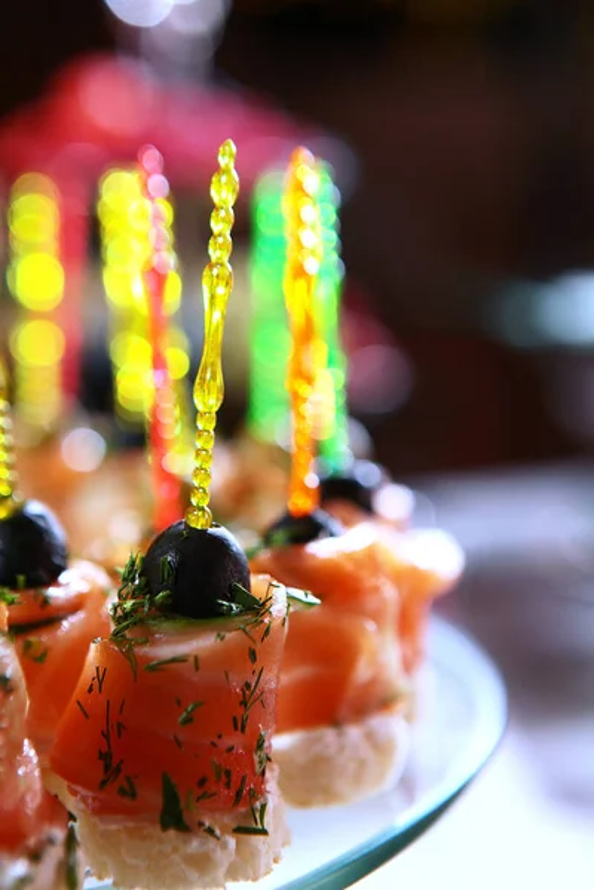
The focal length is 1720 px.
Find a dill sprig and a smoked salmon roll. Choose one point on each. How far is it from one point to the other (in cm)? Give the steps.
Dill sprig: at (135, 600), depth ≈ 25.9 cm
Smoked salmon roll: at (340, 668), depth ≈ 30.1 cm
Gap across the image ≈ 3.6 cm
Depth gap = 30.1 − 25.9 = 4.2 cm
Straight-line distance = √(gap across the image² + depth gap²) = √(3.6² + 4.2²) = 5.5 cm
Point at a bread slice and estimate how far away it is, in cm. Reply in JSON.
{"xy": [342, 760], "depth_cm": 30.2}
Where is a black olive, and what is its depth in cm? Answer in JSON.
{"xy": [195, 568], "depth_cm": 25.4}
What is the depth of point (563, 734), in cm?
38.5
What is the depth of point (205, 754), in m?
0.26
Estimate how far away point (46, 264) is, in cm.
44.5
